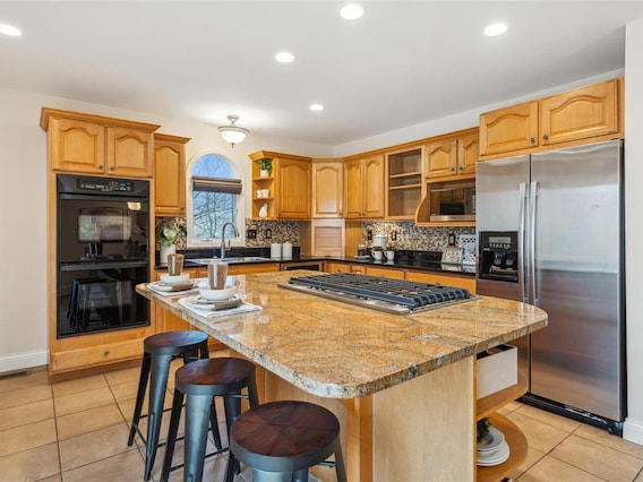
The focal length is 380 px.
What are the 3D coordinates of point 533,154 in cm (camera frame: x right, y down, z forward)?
(160, -65, 281)

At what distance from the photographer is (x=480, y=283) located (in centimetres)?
316

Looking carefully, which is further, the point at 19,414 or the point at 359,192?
the point at 359,192

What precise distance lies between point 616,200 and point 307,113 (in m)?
2.99

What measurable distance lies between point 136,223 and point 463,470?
3.36 meters

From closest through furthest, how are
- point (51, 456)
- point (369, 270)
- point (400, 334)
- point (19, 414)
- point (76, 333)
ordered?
point (400, 334)
point (51, 456)
point (19, 414)
point (76, 333)
point (369, 270)

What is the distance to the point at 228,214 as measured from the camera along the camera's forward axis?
4.95 m

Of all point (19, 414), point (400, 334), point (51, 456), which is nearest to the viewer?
point (400, 334)

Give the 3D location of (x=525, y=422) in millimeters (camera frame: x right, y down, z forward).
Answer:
(1407, 1249, 2568)

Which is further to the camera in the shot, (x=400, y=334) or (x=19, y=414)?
(x=19, y=414)

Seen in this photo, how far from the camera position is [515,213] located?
2.90 m

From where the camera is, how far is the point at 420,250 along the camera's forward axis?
4.71 meters

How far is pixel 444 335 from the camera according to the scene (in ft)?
4.00

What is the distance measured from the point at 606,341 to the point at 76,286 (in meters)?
4.08

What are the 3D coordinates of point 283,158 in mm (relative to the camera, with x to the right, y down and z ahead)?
(-495, -1081, 4960)

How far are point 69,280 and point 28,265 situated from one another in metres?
0.68

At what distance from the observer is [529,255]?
2.78 meters

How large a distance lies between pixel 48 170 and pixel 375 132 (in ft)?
12.1

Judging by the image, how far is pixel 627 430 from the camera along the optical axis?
2.33 m

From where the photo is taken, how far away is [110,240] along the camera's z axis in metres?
3.46

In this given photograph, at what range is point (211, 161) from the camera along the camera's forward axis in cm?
478

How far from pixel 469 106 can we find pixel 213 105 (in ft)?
8.80

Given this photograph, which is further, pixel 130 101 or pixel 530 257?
pixel 130 101
